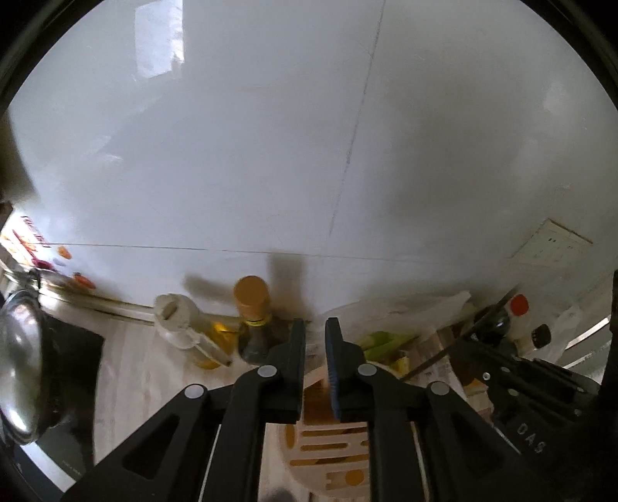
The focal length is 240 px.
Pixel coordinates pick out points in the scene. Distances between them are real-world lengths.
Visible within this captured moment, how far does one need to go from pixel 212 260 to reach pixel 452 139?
0.781ft

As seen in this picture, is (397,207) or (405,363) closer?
(397,207)

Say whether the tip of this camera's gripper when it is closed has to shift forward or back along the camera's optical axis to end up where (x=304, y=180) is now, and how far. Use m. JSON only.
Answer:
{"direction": "forward", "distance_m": 0.028}

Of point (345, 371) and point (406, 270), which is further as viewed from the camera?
point (406, 270)

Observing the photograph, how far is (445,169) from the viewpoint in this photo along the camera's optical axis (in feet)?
0.475

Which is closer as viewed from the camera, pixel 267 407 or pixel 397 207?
pixel 267 407

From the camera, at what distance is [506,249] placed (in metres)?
0.218

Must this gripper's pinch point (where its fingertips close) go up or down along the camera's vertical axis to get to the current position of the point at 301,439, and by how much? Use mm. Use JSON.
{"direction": "down", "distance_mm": 116}

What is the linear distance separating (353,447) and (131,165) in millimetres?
295

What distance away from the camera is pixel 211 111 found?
11.2cm

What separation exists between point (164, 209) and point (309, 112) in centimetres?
14.4

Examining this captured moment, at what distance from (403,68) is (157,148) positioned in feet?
0.541

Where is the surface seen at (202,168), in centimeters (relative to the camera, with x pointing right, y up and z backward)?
(-7.7, 6.4, -14.5)

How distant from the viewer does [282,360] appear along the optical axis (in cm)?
8.4

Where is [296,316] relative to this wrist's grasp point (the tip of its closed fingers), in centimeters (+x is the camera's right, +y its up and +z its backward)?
(-2.1, -4.6, -20.5)

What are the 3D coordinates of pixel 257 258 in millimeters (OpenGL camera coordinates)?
(-54, 2, -229)

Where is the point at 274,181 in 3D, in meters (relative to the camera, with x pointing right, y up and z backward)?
(-0.026, 0.055, -0.158)

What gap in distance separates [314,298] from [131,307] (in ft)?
1.124

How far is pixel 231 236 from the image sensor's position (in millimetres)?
204

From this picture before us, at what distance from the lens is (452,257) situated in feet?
0.750

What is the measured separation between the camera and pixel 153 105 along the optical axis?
0.328 ft

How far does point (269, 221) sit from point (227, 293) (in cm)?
14.4

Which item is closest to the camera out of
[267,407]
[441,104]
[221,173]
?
[267,407]

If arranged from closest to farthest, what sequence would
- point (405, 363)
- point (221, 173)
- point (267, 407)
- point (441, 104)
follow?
1. point (267, 407)
2. point (441, 104)
3. point (221, 173)
4. point (405, 363)

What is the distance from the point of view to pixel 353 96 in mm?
109

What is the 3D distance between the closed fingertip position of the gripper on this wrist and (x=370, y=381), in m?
0.065

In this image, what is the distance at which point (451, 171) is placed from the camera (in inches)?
5.72
